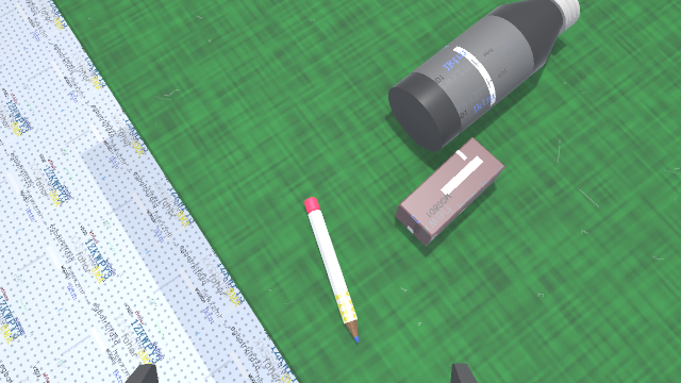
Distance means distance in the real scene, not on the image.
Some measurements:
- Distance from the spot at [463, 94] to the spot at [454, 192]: 5.5cm
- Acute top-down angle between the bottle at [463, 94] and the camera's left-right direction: 40°
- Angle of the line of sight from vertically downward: 18°
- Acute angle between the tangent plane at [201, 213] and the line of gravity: 89°
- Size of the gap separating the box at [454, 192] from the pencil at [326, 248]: 4.1cm
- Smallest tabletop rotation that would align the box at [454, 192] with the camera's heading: 50°
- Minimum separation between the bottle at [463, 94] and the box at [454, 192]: 0.7cm
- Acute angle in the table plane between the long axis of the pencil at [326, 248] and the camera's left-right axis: 71°
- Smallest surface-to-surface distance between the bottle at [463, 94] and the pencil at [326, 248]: 7.2cm
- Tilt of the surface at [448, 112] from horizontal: 38°
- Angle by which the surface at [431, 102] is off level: 12°
